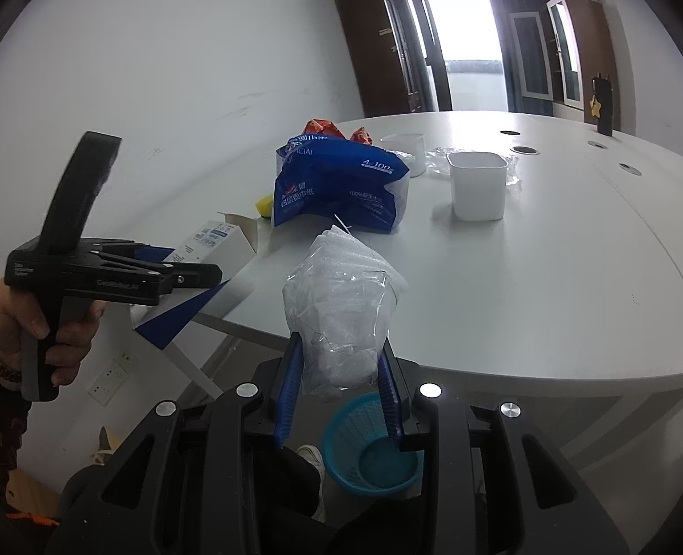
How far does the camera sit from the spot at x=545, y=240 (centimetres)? 20 centimetres
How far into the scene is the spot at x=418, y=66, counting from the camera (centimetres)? 226 centimetres
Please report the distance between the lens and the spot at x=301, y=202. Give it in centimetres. 28 centimetres
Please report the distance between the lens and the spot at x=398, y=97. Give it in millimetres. 1989 millimetres
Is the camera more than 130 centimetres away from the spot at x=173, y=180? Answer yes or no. no
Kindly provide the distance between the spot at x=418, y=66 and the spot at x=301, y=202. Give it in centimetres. 312 centimetres
